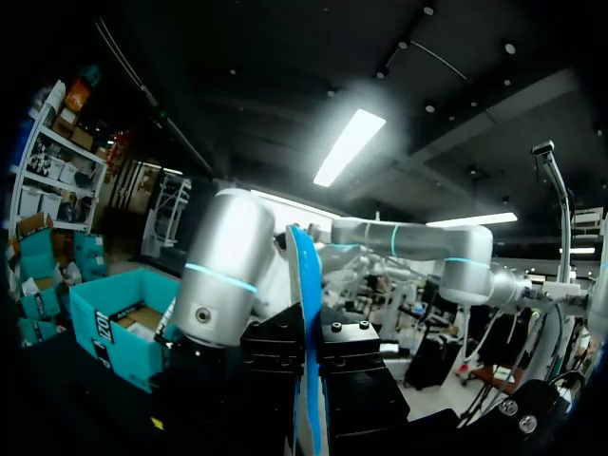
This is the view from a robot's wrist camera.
### What distance separates point (222, 128) from the camera? Answer in a sentence.
Point (222, 128) appears at a camera distance of 3.17 meters.

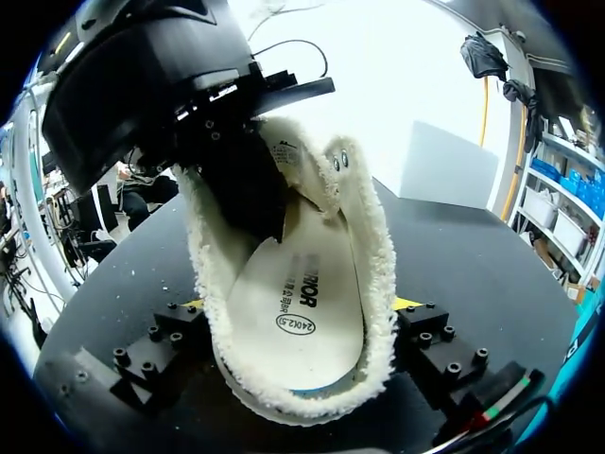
### What distance separates point (392, 142) from the camera? Answer in a sentence.
Point (392, 142) appears at a camera distance of 0.33 meters.

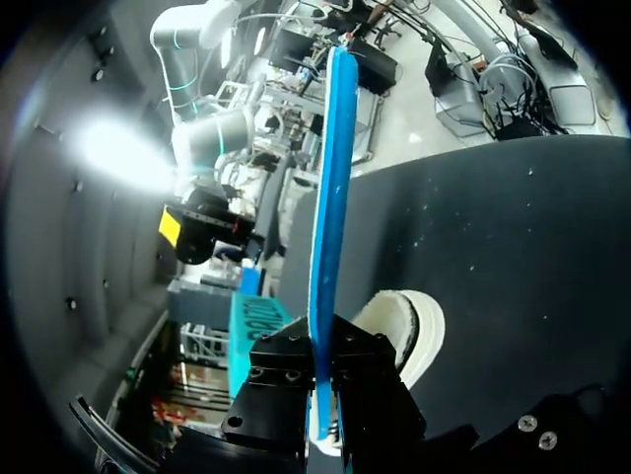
### What distance separates point (257, 367) from the camera? Answer in a sentence.
Point (257, 367) appears at a camera distance of 0.07 meters.

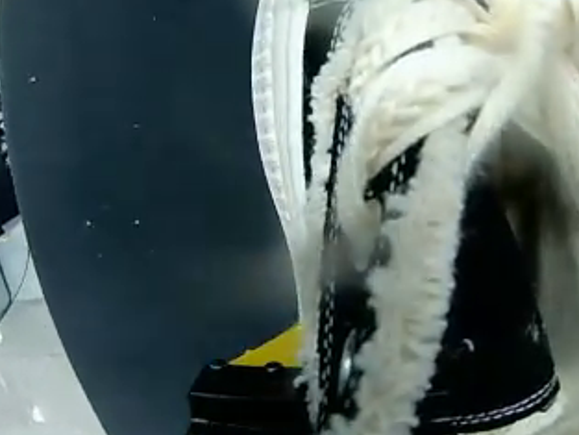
### What distance separates point (209, 189) from the camera? Answer in a sentence.
Point (209, 189) appears at a camera distance of 0.30 meters.

